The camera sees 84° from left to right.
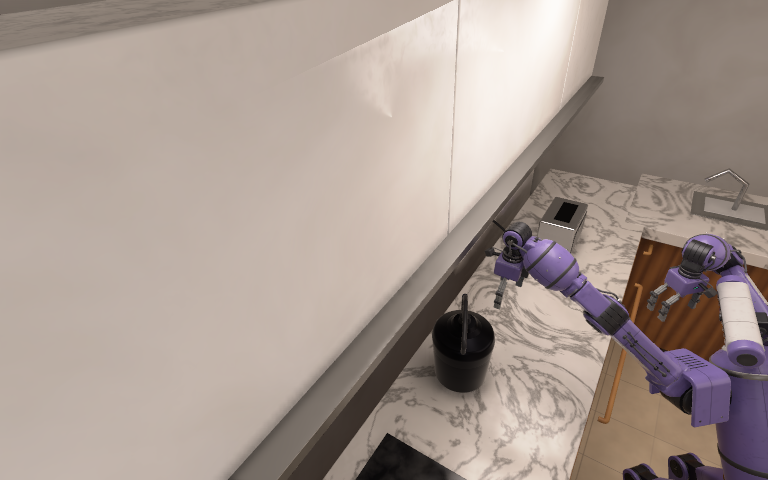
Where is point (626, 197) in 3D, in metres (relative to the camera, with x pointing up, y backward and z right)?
(0.258, -2.612, 1.473)

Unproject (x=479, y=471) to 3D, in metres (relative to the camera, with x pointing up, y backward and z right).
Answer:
(-0.717, -1.332, 0.296)

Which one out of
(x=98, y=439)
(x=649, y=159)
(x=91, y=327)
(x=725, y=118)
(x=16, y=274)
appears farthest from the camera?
(x=649, y=159)

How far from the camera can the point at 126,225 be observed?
44.3 centimetres

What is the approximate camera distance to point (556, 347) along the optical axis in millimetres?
1709

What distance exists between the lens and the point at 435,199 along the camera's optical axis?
43.18 inches

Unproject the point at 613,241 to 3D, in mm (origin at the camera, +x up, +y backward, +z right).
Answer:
(-8, -2258, 1206)

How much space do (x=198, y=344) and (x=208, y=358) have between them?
0.110ft

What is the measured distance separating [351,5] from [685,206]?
260.0 cm

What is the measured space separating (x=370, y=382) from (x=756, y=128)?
3119 millimetres

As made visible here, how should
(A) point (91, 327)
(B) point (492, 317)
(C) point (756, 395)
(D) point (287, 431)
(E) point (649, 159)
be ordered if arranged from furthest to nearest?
(E) point (649, 159) → (B) point (492, 317) → (C) point (756, 395) → (D) point (287, 431) → (A) point (91, 327)

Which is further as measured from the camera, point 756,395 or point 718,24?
point 718,24

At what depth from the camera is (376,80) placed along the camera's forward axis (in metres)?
0.74

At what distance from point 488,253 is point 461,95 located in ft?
1.80

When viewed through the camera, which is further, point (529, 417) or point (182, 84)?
point (529, 417)

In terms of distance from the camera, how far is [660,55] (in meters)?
3.04

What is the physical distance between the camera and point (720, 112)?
3022 millimetres

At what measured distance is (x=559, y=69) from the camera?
180.2 cm

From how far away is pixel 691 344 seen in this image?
8.564 feet

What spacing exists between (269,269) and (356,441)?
1006 millimetres

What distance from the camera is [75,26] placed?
411mm

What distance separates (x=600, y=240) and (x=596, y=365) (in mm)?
865

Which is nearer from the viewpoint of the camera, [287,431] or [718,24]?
[287,431]
